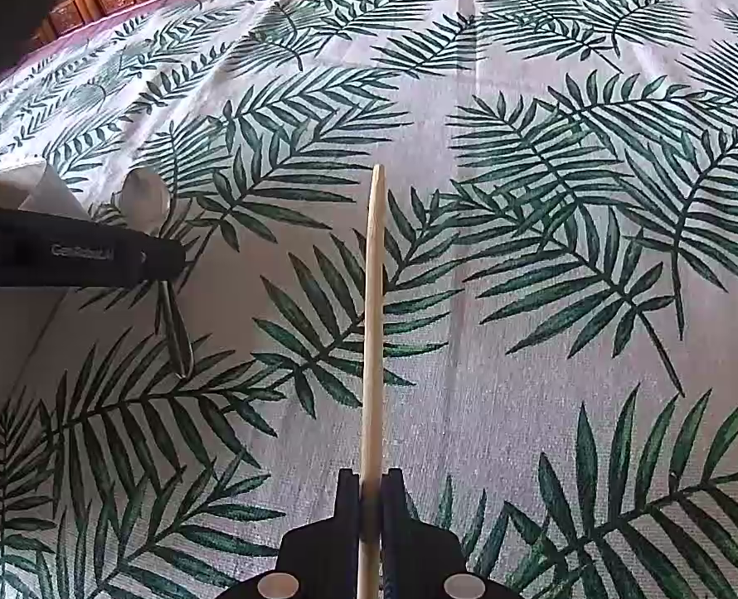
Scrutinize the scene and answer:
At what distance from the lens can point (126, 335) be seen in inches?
8.19

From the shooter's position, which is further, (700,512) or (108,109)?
(108,109)

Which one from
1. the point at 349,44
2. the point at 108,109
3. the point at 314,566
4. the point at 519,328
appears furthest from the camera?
the point at 108,109

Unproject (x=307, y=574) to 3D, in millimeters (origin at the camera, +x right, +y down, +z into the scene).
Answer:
(-11, 46, 77)

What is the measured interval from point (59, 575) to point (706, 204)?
0.303 meters

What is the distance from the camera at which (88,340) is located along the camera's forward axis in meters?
0.212

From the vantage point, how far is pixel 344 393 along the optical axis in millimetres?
168

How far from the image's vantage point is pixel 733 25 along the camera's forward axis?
0.290 m

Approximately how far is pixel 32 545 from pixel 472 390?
0.181m

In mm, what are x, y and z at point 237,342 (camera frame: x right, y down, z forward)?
(-50, 16, 191)

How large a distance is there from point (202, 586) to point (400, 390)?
0.298 feet

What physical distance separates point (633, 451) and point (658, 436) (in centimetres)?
1.0

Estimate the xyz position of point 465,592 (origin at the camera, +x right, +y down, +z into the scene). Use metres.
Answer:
(0.015, 0.046, 0.070)

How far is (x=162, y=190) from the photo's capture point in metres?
0.254

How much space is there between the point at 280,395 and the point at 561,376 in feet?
0.310

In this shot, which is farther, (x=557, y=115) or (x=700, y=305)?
(x=557, y=115)

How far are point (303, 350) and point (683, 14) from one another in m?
0.390

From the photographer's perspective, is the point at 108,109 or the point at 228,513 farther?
the point at 108,109

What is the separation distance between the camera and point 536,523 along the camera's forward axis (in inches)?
5.08

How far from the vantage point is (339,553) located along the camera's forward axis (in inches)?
3.27

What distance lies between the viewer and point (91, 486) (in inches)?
6.52

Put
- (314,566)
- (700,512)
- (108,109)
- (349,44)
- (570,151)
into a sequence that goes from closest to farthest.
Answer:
(314,566) < (700,512) < (570,151) < (349,44) < (108,109)

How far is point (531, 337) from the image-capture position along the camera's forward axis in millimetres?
166
